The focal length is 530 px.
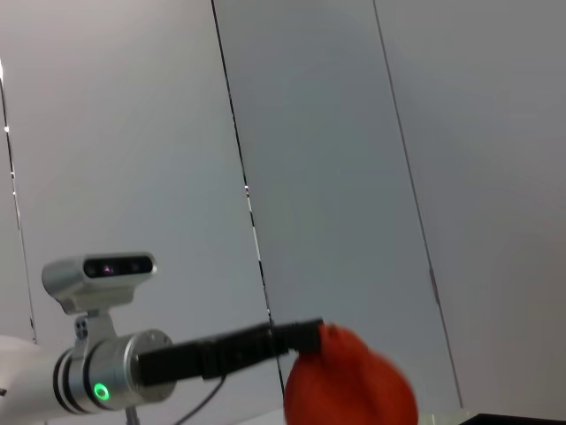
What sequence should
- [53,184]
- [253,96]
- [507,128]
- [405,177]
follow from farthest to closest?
[253,96] → [53,184] → [405,177] → [507,128]

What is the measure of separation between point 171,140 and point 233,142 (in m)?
0.132

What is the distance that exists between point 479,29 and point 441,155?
0.155 metres

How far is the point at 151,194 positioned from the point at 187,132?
0.484 feet

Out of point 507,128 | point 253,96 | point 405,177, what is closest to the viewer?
point 507,128

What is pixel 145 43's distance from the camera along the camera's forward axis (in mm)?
1027

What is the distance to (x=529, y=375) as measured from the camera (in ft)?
2.028

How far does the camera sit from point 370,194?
0.802m

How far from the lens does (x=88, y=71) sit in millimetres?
955

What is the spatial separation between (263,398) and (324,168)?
1.461ft

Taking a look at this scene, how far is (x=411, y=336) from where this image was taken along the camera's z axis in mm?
756

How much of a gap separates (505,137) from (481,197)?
0.076 m

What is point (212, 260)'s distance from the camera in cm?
100.2

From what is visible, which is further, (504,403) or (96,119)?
(96,119)

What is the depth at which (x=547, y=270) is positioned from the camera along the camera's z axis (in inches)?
23.30

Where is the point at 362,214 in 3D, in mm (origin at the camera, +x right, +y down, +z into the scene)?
(112, 2, 819)

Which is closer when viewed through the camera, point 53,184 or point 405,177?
point 405,177

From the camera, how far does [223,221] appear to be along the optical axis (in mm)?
1032

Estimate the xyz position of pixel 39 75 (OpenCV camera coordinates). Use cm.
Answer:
(-41.9, -23.1, 90.8)

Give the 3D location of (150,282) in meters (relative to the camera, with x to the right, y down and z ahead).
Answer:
(-0.240, 0.118, 0.932)

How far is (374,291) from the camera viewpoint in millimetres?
809

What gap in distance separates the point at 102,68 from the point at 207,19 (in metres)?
0.266
